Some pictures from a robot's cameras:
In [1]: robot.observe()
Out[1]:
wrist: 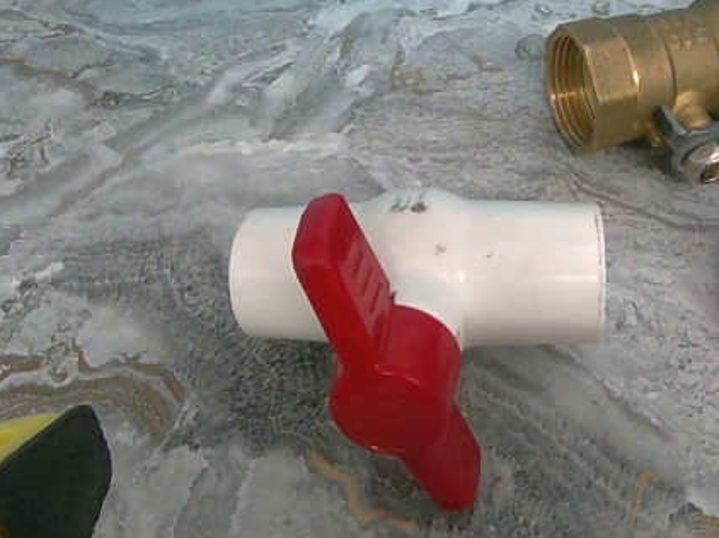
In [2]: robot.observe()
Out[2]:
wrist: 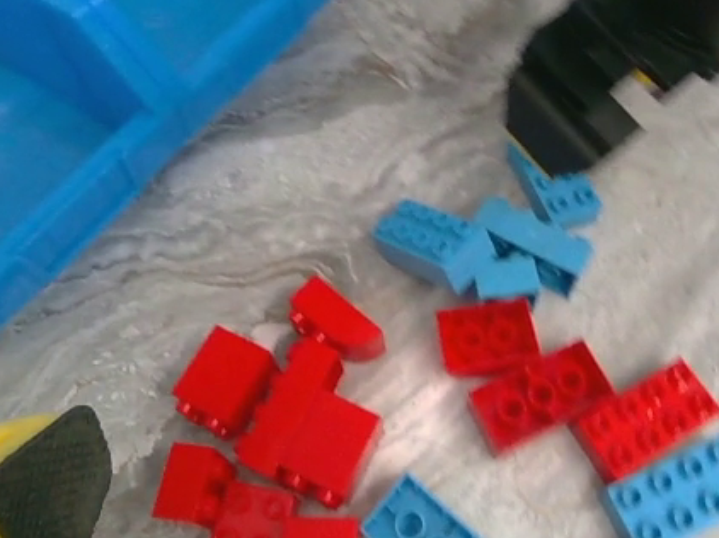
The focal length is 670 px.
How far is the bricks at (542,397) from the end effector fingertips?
247mm
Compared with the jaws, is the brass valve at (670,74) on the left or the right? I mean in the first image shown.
right
